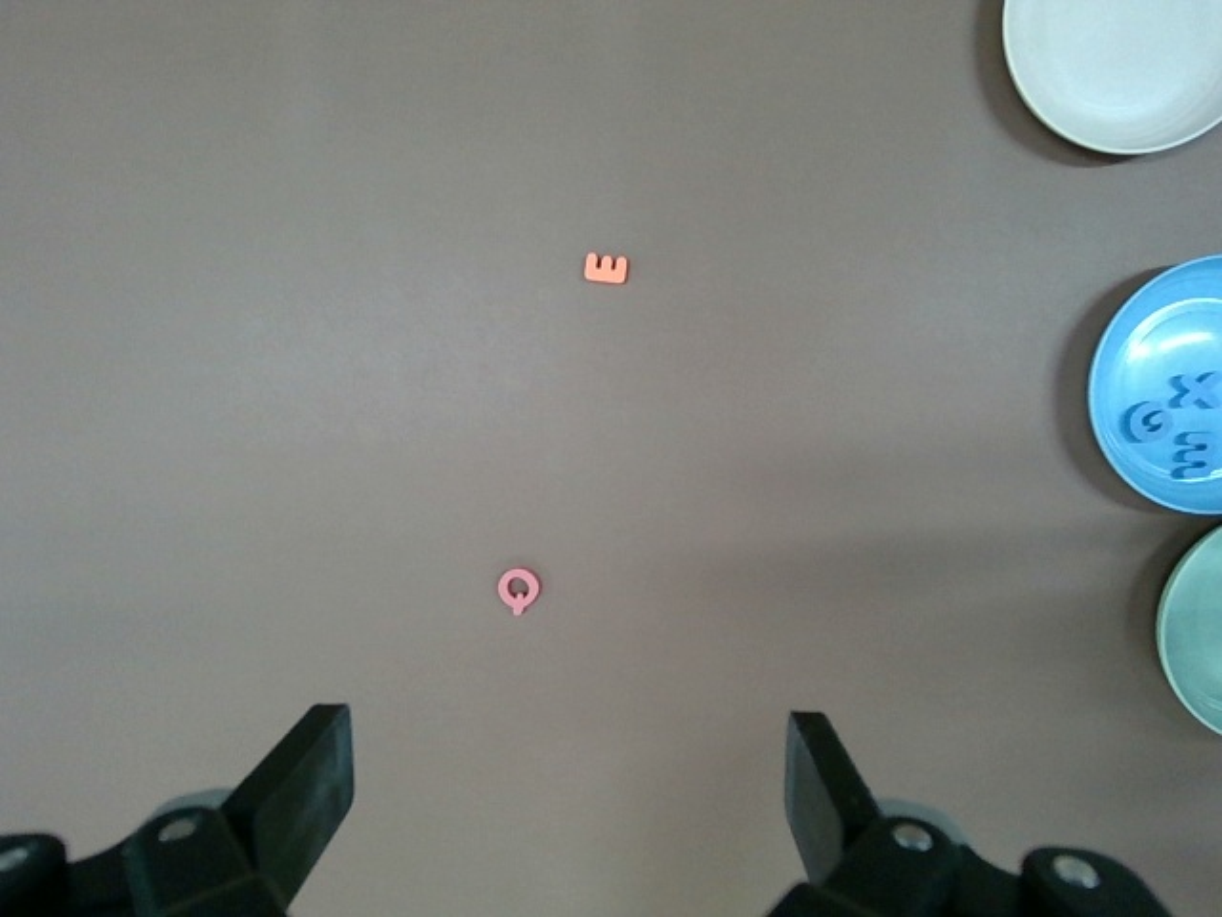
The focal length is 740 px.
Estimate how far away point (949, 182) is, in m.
0.575
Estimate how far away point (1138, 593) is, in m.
0.604
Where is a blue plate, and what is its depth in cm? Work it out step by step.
Position in the image: (1156, 371)
Edges: (1155, 279), (1155, 499)
Span in the image = 499 - 279 = 220 px
Real span ≈ 16.9 cm
Depth = focal length * real span / span in the image = 740 * 16.9 / 220 = 56.8 cm
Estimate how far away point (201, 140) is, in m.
0.582
